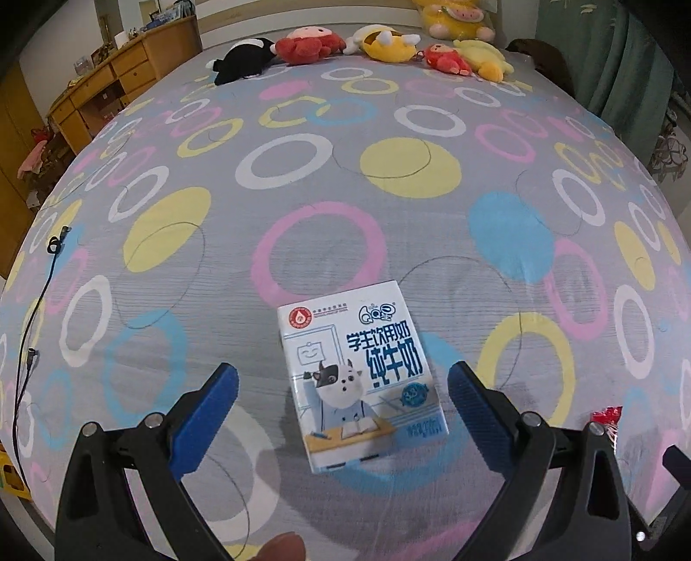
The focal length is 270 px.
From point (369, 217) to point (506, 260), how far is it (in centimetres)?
12.0

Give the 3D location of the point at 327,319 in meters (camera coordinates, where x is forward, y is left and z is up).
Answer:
(0.125, 0.007, -0.014)

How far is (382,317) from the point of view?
12.6 cm

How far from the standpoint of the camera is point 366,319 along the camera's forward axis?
0.412 feet

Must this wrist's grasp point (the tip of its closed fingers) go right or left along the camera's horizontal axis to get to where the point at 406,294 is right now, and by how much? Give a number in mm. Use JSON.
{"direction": "right", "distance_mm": 44}

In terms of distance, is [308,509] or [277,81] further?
[277,81]

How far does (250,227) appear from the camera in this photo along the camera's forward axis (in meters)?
0.212

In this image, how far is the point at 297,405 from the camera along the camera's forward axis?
0.353ft

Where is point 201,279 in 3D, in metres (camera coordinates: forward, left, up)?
(0.189, 0.112, 0.008)

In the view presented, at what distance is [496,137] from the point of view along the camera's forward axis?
28.3 cm

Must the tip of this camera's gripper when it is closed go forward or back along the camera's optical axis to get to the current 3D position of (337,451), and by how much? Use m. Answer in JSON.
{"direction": "back", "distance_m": 0.032}

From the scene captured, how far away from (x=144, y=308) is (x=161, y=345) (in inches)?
1.71

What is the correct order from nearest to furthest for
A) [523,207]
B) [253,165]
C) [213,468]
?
[213,468]
[523,207]
[253,165]

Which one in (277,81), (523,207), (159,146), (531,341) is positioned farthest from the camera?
(277,81)

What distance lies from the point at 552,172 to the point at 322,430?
1.298ft

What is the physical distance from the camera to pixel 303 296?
0.587 ft

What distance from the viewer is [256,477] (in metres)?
0.124

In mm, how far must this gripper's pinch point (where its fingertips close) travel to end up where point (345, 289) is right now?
61

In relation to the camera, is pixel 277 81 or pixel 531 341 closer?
pixel 531 341

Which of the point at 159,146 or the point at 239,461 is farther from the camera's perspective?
the point at 159,146

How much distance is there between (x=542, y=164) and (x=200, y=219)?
426 millimetres

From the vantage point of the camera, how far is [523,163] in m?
0.255

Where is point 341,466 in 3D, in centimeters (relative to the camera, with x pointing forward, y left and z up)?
(9.5, 0.0, -7.5)

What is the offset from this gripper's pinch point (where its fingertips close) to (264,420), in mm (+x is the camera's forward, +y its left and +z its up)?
(10, 47, -44)

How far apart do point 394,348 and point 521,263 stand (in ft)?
0.497

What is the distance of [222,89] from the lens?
43.3 cm

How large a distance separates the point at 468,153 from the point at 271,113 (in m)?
0.283
